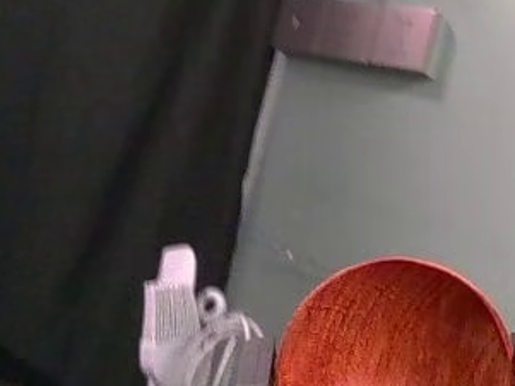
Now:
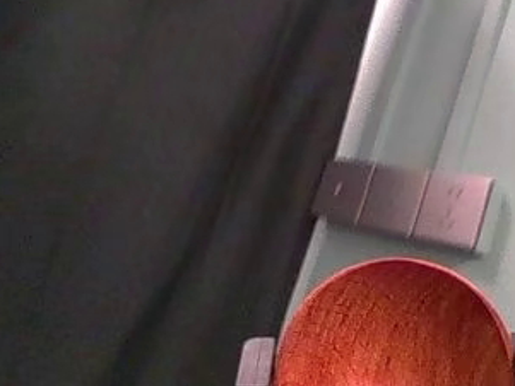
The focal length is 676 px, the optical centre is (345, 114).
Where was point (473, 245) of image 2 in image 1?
[421, 71]
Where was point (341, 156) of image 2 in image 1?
out of view
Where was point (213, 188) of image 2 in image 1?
[179, 28]
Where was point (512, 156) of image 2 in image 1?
out of view
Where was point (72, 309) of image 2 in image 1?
[63, 145]
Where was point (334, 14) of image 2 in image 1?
out of view
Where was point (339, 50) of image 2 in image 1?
out of view
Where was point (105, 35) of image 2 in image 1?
out of view
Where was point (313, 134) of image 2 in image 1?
out of view
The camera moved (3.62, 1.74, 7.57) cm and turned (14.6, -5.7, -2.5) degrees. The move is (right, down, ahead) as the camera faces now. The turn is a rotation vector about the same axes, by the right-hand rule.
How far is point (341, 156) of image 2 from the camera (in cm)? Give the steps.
Same point in image 1: out of view, so can't triangulate
Estimated depth ≈ 95.9 cm
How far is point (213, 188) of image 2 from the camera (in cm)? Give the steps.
Same point in image 1: (179, 28)
Lens distortion: small
Corrected for the turn = (179, 28) rotated by (-14.6, 5.7, 2.5) degrees = (249, 196)
Parallax in x = 249 - 213 = 36 px
Pixels from centre = 249 - 345 = -96 px
Depth = (focal length * move right - pixels from centre * move ahead) / parallax = (676 * 3.62 - (-96) * 7.57) / 36 = (2447.12 - (-726.72)) / 36 = 3173.84 / 36 = 88.2 cm
